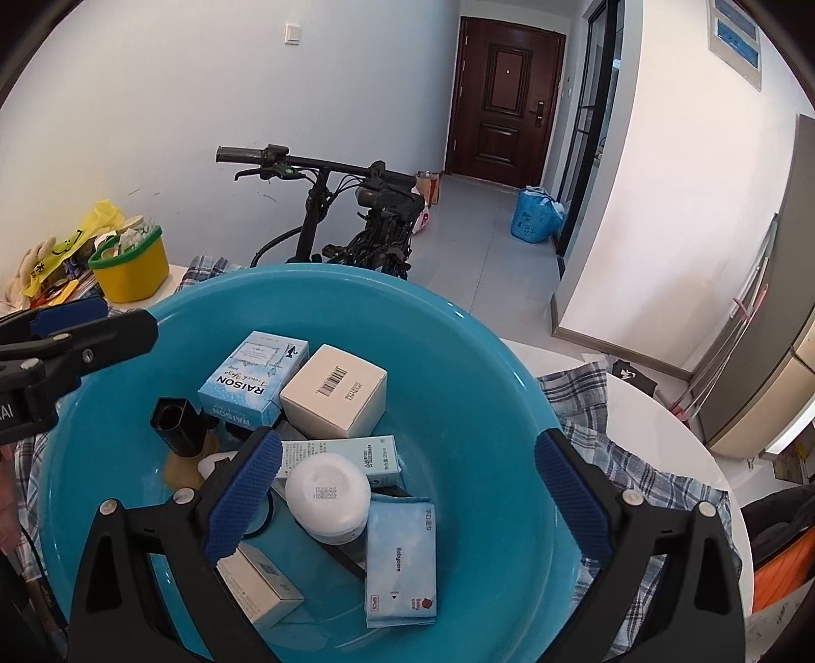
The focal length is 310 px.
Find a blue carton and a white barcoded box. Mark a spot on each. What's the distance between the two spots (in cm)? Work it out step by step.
Blue carton: at (242, 392), depth ≈ 19.2 cm
White barcoded box: at (335, 397), depth ≈ 20.7 cm
Gap in the image plane ≈ 6.4 cm
Depth gap = 20.7 − 19.2 = 1.5 cm
Distance = √(gap in the image plane² + depth gap²) = √(6.4² + 1.5²) = 6.6 cm
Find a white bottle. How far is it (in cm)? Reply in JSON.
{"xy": [326, 489], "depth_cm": 12.1}
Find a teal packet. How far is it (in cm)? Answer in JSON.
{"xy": [400, 556], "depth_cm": 14.8}
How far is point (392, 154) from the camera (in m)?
1.974
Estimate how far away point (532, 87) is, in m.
2.446
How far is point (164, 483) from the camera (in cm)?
18.3
